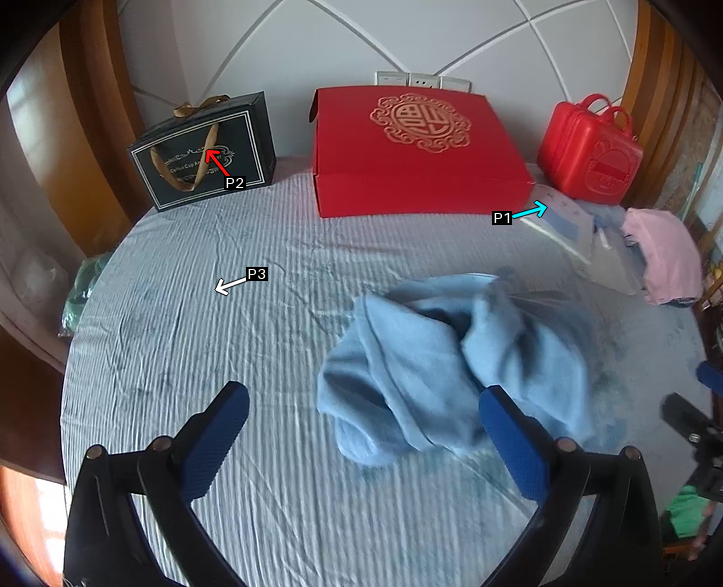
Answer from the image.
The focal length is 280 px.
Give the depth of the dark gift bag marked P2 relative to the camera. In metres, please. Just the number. 0.384
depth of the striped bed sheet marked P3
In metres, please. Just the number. 0.358
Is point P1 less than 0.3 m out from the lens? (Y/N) N
